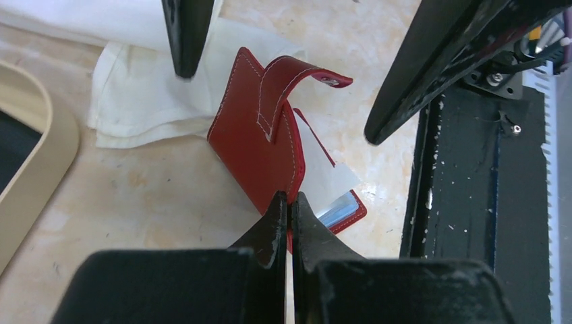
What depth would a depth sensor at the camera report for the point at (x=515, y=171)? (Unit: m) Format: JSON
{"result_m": 0.267}
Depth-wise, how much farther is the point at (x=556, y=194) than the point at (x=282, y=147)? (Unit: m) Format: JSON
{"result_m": 0.126}
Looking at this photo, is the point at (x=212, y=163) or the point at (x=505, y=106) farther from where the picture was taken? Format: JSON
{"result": "point at (x=505, y=106)"}
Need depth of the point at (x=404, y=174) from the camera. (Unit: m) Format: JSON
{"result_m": 0.251}
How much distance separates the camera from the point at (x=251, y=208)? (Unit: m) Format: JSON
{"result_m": 0.217}
